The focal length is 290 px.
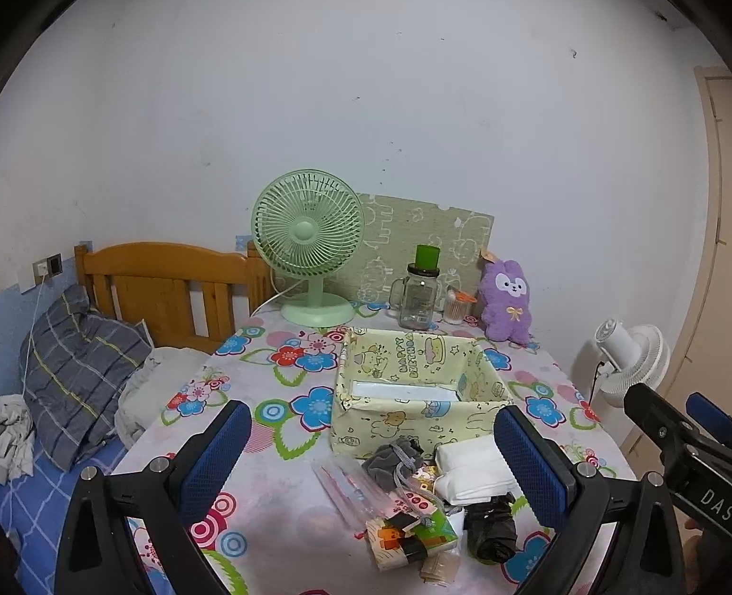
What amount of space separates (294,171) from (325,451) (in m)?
0.45

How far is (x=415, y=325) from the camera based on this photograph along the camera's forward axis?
646 mm

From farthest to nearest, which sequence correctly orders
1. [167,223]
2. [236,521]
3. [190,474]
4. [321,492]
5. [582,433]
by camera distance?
[167,223] > [582,433] > [321,492] > [236,521] > [190,474]

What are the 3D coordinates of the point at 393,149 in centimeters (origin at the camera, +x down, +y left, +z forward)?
(-36.3, -6.4, 65.2)

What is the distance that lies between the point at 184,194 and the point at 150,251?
214mm

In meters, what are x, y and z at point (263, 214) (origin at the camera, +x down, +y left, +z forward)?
(-0.156, 0.189, 0.507)

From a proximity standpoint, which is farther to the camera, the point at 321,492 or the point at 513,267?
the point at 513,267

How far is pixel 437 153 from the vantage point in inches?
25.45

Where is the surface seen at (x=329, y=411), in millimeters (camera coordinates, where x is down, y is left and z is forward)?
(154, 50, 374)

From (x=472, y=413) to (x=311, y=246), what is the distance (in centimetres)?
38.4

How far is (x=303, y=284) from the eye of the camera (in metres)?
0.77

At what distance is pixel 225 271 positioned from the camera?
74.0 centimetres

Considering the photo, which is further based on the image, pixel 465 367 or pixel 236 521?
pixel 465 367

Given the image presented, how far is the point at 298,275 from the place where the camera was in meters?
0.57

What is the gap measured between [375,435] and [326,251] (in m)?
0.34

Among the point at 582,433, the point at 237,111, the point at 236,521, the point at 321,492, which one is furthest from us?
the point at 237,111

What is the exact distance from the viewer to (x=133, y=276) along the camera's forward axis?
76.5cm

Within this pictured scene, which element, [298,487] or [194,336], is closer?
[298,487]

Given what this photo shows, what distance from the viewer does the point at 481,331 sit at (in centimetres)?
67.3

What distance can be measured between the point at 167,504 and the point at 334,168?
2.403 ft

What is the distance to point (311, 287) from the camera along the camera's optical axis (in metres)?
0.65

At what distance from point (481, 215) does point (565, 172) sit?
11.98 inches

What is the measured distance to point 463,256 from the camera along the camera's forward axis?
0.73 meters
